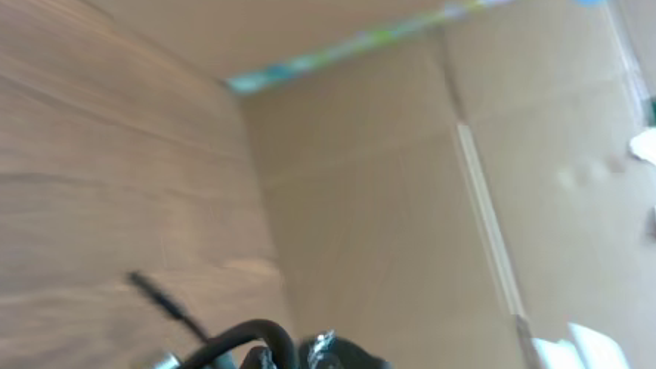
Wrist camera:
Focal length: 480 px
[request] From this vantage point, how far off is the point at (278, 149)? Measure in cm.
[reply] About 105.7 cm.
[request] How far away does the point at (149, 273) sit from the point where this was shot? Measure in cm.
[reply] The depth is 59.6 cm.
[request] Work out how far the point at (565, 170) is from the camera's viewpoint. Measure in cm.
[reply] About 90.7 cm from the camera.
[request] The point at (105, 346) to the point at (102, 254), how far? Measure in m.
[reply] Best guess: 0.101 m.
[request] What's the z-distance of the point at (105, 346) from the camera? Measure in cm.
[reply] Roughly 48.9 cm.
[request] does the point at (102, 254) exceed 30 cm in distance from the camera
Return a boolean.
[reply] True
